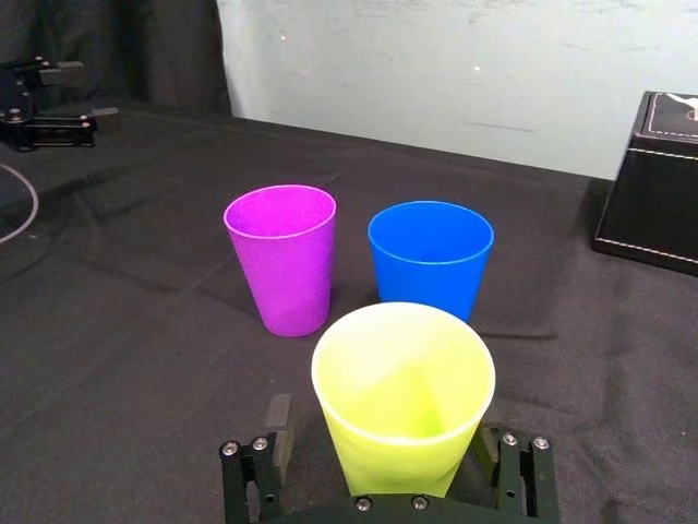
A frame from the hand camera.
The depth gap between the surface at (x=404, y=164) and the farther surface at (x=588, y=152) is seven inches.
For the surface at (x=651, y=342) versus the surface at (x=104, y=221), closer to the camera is the surface at (x=651, y=342).
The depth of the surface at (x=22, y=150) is thirteen inches.
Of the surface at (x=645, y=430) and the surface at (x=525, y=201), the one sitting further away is the surface at (x=525, y=201).
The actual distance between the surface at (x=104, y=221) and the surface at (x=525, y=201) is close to sixteen inches.
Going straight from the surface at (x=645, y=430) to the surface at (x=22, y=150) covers eighteen inches.
